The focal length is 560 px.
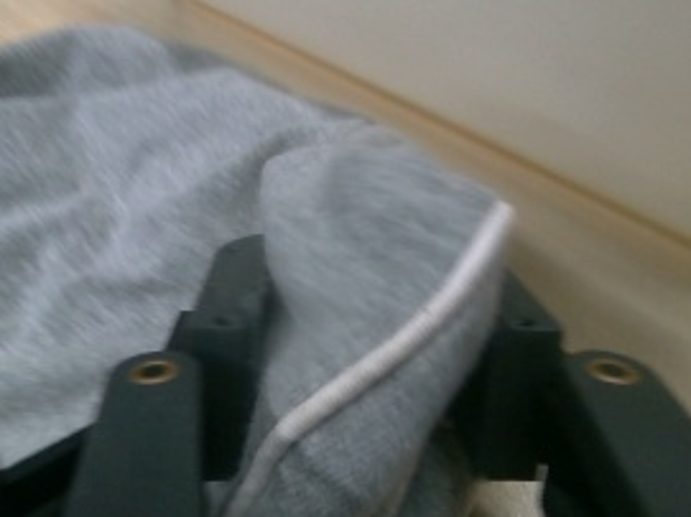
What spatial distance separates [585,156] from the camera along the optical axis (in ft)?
0.418

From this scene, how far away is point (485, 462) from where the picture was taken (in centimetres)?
7.9

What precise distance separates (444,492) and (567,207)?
0.079m

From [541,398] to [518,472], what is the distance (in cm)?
1.1

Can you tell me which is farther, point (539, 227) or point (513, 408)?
point (539, 227)

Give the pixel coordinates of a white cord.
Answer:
(421, 319)

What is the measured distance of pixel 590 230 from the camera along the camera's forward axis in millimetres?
132

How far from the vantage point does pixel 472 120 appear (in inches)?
5.68

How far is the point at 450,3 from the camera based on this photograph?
0.119m

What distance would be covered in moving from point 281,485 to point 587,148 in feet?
0.319

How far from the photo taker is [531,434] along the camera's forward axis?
78 millimetres

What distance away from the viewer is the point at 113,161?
0.484ft

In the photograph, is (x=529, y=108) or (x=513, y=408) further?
(x=529, y=108)

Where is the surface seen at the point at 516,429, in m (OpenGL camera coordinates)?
(0.023, -0.023, -0.078)

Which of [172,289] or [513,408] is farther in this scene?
[172,289]

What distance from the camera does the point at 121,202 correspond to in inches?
5.50

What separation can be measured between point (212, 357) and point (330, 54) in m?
0.124

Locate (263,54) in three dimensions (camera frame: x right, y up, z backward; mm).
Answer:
(-29, 72, -190)
